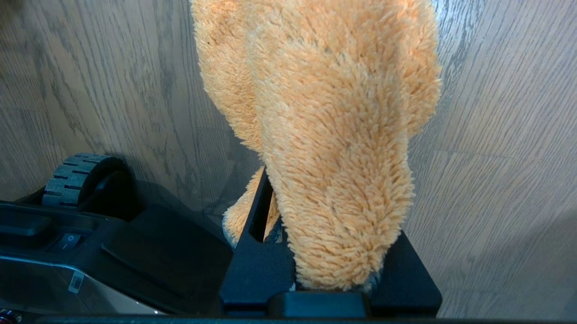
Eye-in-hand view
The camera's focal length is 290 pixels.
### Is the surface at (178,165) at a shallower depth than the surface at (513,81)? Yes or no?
no

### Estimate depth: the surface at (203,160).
48.5 cm

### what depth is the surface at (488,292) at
57.9 cm

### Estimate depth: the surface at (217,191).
51.2 cm

